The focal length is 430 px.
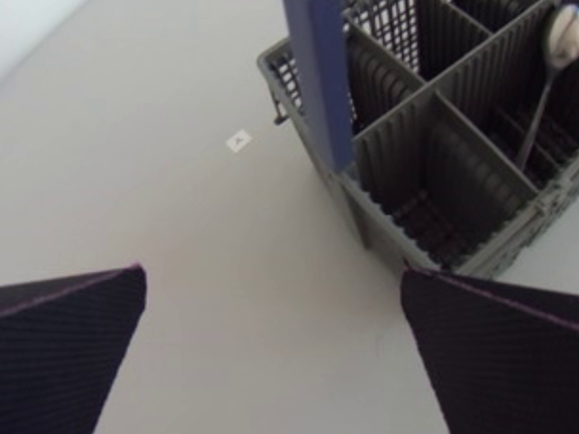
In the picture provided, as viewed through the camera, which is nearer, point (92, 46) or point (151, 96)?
point (151, 96)

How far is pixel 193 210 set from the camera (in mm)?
333

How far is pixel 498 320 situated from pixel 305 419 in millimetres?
216

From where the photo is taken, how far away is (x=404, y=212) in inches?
10.70

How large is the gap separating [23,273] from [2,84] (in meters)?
0.31

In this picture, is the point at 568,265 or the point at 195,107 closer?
the point at 568,265

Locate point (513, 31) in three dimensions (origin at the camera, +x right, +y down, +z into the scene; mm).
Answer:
(121, -95, 193)

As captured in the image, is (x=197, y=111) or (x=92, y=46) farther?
(x=92, y=46)

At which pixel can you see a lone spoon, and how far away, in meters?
[566, 37], 0.184 meters

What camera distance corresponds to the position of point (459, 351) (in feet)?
0.28

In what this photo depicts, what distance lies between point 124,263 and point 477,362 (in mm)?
305

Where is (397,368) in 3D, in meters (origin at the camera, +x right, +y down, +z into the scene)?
(0.067, 0.096, 0.253)

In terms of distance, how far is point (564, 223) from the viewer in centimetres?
25.3

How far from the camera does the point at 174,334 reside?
29.9cm

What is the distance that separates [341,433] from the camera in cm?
24.7

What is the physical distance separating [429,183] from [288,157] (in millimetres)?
115

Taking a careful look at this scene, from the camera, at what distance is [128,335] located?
0.331 feet

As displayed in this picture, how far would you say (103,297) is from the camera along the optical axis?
88 mm
